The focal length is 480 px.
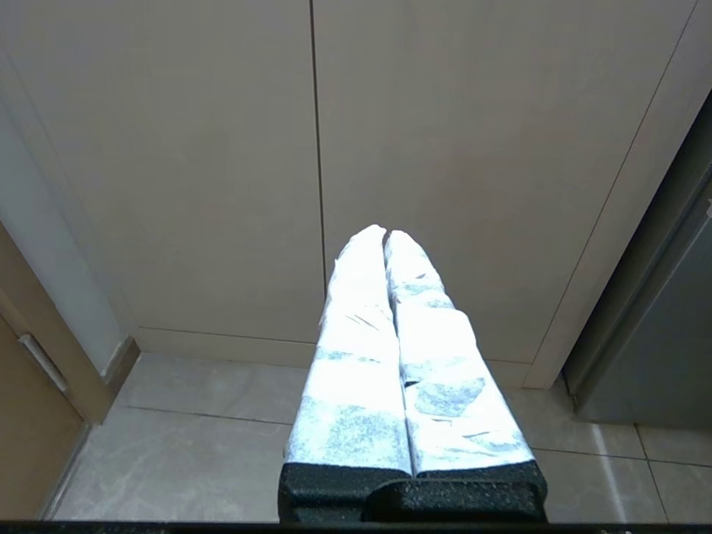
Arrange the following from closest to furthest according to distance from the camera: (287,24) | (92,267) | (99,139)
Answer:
(287,24) < (99,139) < (92,267)

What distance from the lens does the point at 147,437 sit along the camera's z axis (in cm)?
108.8

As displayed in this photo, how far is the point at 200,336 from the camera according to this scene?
1.180 m

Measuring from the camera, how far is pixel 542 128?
0.712 m

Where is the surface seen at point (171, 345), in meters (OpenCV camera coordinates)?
(-0.475, 0.202, 1.222)

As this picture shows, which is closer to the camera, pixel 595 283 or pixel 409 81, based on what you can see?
pixel 409 81

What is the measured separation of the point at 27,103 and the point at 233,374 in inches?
29.06

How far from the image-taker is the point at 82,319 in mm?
1028

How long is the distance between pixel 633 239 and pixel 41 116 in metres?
1.037

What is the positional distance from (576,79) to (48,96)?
80.1cm

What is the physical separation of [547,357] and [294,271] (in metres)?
0.586

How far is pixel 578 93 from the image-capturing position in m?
0.671

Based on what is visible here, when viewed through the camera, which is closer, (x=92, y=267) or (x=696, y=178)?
(x=696, y=178)

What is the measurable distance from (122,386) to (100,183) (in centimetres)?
56.4

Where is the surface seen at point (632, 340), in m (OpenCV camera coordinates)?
(0.493, 0.132, 0.867)

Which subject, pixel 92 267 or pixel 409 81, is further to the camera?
pixel 92 267

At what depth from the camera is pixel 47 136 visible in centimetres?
81.4

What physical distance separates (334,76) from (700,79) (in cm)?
48.6

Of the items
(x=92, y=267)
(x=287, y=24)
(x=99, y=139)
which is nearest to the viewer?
(x=287, y=24)

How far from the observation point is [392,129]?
29.15 inches

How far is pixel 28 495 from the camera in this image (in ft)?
2.982

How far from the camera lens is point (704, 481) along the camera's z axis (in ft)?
3.255

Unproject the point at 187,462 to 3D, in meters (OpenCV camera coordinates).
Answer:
(-0.375, 0.434, 1.047)
